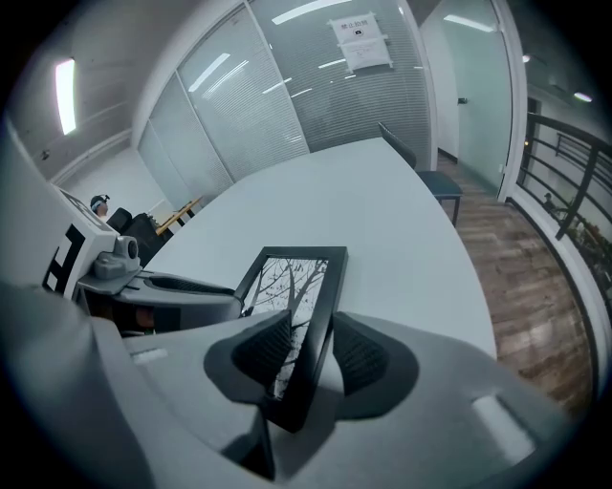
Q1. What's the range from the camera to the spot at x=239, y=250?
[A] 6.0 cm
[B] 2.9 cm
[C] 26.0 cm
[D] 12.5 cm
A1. [C] 26.0 cm

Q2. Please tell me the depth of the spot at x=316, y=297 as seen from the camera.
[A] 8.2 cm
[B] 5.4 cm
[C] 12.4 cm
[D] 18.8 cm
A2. [C] 12.4 cm

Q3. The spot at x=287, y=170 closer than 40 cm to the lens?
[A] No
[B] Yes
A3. [A] No

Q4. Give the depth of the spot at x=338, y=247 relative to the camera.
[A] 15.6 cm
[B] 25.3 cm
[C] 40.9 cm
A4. [A] 15.6 cm

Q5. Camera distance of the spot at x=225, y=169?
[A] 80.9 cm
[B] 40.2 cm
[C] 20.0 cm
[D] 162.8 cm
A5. [D] 162.8 cm

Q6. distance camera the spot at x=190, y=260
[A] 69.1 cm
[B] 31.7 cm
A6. [B] 31.7 cm

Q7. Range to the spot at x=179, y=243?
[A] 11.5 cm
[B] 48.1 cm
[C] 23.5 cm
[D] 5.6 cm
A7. [B] 48.1 cm

